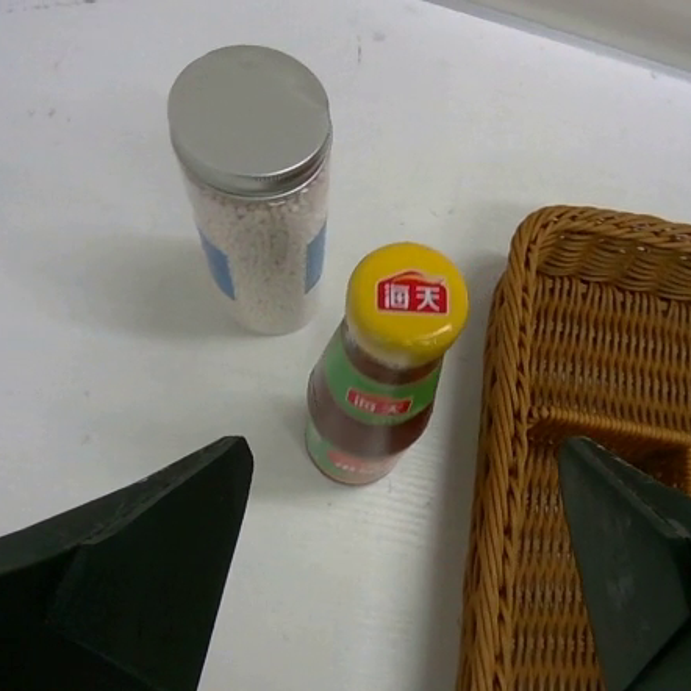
Measured across, the grey-lidded jar @ [250, 124] comes to 5.3 centimetres.
